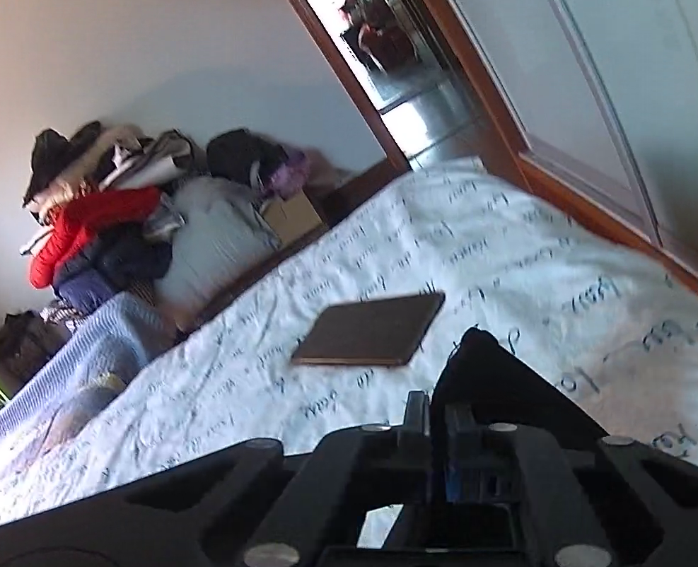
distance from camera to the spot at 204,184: 218.7 centimetres
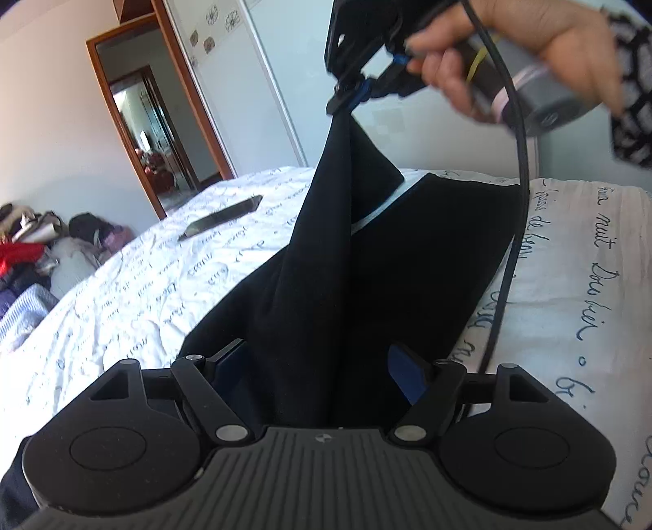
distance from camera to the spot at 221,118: 125.6 centimetres
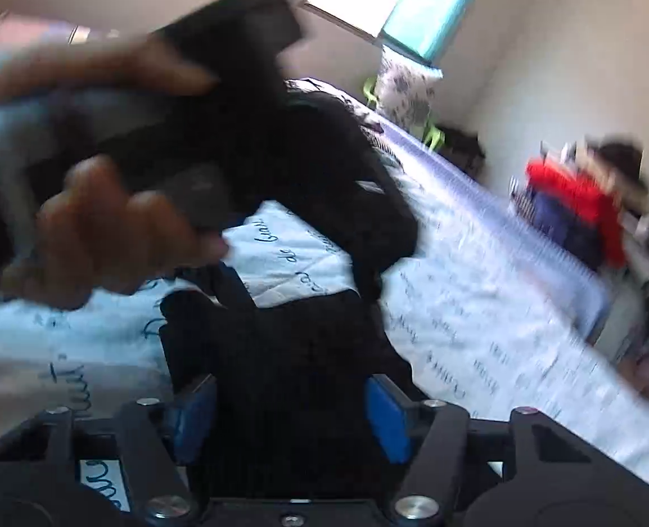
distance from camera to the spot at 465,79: 276.6 centimetres
